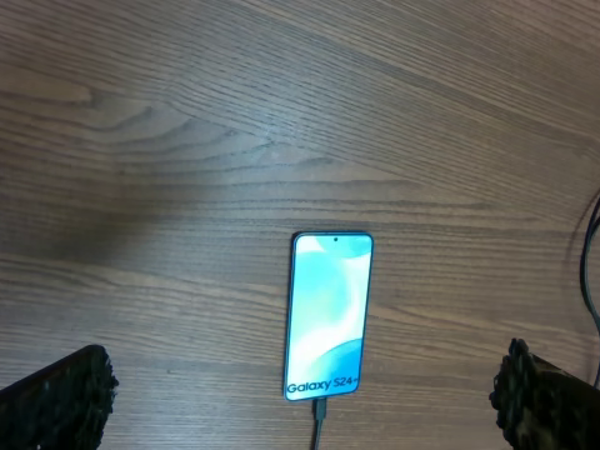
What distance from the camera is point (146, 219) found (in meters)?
0.310

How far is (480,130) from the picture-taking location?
39.3 cm

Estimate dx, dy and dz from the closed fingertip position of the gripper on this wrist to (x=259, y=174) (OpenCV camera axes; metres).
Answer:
(-0.035, -0.075, 0.236)

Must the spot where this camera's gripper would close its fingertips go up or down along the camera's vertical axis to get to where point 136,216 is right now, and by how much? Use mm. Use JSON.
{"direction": "up", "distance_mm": 40}

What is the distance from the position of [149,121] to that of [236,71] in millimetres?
75

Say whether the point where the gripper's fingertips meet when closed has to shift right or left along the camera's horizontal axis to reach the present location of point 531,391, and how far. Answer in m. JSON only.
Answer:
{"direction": "right", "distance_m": 0.047}

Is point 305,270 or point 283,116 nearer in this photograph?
point 283,116

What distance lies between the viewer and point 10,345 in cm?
29.8

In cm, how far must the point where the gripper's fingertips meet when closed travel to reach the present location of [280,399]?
31.1

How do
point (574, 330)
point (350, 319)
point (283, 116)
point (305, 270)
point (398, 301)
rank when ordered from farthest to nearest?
point (574, 330), point (398, 301), point (350, 319), point (305, 270), point (283, 116)

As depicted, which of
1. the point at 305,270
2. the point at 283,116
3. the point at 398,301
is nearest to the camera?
the point at 283,116

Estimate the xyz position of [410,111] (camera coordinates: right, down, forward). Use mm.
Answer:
(100, -102, 364)

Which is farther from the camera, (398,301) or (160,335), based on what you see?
(398,301)

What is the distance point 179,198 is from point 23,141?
10.7cm

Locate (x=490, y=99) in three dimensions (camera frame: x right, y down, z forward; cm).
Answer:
(18.7, -12.3, 39.0)

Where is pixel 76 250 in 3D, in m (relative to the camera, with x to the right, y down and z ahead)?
(-0.162, 0.019, 0.299)

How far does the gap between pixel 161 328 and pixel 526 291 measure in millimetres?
391

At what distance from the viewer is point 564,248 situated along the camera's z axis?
1.513 ft

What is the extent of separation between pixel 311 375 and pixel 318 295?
3.06 inches

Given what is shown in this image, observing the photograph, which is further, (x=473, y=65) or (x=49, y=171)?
(x=473, y=65)

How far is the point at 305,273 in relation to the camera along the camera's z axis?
0.352 m

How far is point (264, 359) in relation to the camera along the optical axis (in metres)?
0.364

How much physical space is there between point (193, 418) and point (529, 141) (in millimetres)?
423

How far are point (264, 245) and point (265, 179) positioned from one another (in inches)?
2.19

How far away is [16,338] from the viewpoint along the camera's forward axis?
0.298 meters

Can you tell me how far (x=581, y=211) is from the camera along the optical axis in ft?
1.507

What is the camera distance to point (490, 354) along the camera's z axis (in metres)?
0.455
